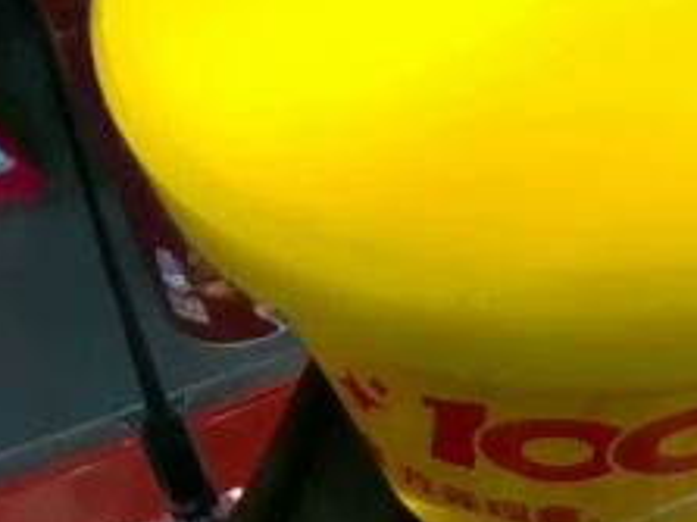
the point at [532, 257] depth estimate (centimeters) ... 5.2
the red chips can @ [604, 204] range from camera (centimeters) ... 5.2
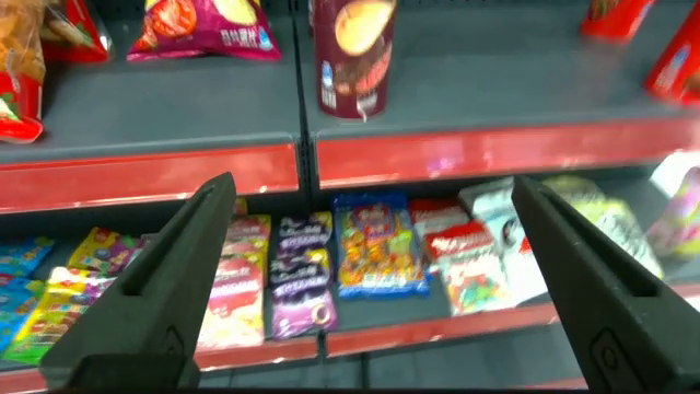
the maroon can @ [352, 55] depth estimate (centimeters) ... 27.9
the point at [129, 291] range from camera (centimeters) ... 8.0
